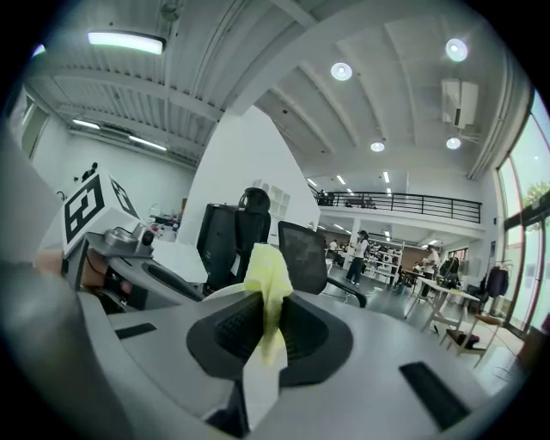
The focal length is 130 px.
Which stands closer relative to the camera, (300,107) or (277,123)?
(300,107)

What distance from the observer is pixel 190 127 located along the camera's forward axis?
86.03 inches

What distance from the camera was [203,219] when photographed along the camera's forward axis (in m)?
1.49

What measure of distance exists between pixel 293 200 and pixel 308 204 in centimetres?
76.4

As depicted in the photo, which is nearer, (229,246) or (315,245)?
(315,245)

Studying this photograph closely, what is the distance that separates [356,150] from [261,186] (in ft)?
17.80

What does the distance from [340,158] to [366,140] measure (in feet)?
4.87

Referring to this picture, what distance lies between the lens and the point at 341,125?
4298 mm

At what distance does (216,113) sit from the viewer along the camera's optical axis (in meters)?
1.64

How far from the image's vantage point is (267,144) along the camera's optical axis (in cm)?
255.9

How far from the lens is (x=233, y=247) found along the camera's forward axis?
1.24 meters

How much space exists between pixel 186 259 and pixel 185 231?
0.65 m

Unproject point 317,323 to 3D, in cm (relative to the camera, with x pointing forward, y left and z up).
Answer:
(6.1, -2.4, -5.6)

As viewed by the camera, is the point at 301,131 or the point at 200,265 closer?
the point at 200,265

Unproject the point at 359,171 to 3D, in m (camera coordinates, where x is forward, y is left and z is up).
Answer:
(5.156, -3.951, 2.487)

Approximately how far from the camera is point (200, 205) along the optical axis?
1494 millimetres

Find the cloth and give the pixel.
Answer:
(268,292)

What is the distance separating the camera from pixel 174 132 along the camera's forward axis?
2.37 m
